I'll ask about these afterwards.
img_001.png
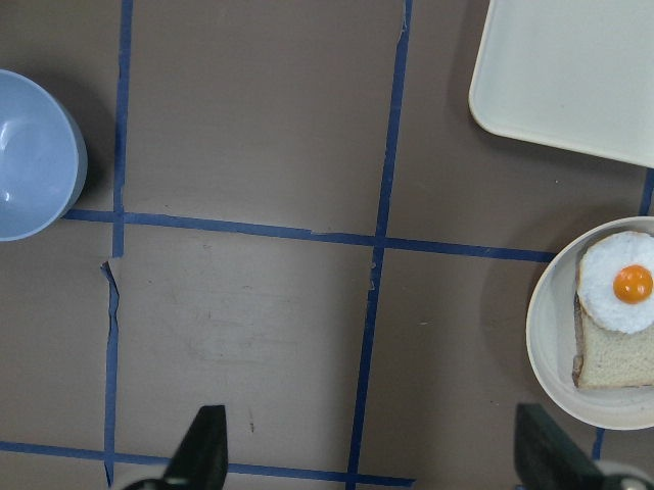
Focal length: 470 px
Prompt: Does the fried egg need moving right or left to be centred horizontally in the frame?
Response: left

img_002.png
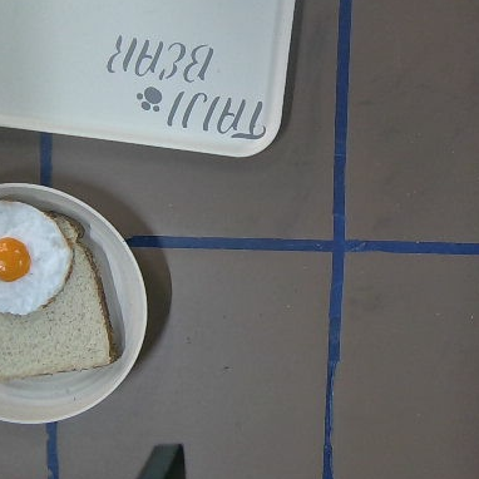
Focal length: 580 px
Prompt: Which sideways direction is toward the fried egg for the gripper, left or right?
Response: left

